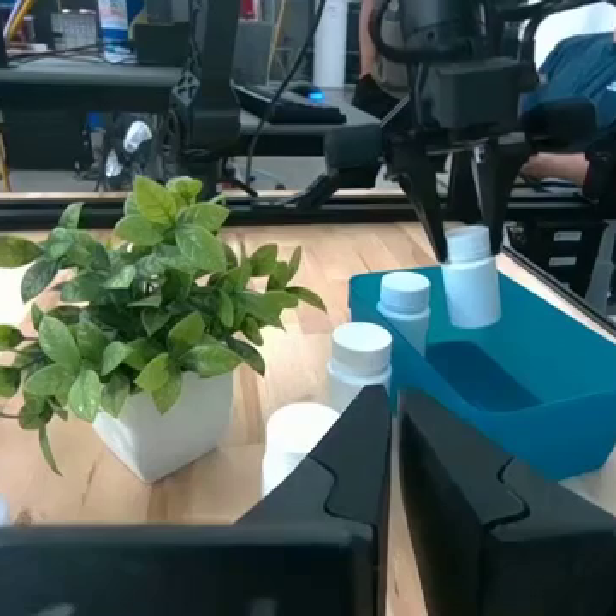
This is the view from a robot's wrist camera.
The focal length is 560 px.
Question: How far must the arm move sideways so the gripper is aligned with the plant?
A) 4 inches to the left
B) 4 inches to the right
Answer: A)

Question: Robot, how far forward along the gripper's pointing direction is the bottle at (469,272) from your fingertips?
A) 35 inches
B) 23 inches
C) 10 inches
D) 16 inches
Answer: C)

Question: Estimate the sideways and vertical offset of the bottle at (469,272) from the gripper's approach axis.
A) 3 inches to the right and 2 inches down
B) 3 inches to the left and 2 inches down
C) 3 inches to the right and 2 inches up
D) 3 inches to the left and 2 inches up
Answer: A)

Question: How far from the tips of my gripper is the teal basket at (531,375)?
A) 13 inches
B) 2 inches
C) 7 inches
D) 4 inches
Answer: A)

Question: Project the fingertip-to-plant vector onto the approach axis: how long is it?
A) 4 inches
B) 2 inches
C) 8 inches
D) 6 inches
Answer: D)

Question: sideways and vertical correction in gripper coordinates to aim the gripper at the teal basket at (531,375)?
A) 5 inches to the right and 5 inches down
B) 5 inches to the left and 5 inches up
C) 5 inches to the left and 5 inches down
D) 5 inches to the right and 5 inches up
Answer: A)

